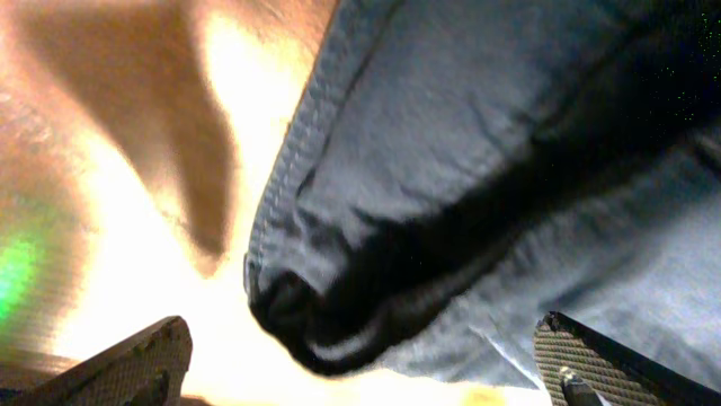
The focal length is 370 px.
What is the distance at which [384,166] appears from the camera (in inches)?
3.19

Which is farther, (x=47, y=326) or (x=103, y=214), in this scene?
(x=47, y=326)

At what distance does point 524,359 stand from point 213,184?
0.475ft

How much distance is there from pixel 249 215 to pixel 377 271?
0.136ft

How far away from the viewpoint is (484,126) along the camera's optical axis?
7.6 centimetres

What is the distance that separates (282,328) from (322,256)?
0.141ft

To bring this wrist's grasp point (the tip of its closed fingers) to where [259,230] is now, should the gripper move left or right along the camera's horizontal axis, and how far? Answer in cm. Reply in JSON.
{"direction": "left", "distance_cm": 2.4}

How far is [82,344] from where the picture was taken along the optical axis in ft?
0.411

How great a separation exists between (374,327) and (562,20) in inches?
3.98

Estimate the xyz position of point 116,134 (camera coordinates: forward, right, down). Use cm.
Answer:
(6.6, -4.5, -1.3)

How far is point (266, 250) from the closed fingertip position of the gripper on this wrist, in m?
0.032

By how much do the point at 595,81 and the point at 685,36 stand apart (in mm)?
15

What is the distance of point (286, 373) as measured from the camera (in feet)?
0.555

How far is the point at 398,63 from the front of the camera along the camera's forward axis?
6.5 centimetres

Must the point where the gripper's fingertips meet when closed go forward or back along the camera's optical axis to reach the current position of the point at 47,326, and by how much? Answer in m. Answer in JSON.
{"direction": "forward", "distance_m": 0.018}

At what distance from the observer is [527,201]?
0.094 meters

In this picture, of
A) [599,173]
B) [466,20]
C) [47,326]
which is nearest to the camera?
[466,20]

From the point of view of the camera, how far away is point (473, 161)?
0.082 metres

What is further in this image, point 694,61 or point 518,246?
point 518,246

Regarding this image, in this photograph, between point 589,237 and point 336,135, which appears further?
point 589,237

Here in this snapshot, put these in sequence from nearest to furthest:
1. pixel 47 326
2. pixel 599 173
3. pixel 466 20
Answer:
pixel 466 20 < pixel 599 173 < pixel 47 326

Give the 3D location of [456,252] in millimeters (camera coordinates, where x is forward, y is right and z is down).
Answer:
(105, 27, 14)

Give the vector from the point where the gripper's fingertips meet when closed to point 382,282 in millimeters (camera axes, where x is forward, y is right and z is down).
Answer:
(17, 7, -10)

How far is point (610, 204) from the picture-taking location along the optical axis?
0.093m

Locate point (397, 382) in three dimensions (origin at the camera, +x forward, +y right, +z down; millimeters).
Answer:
(195, 18, 96)

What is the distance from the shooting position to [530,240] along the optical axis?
0.324 feet

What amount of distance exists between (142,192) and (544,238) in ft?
0.323
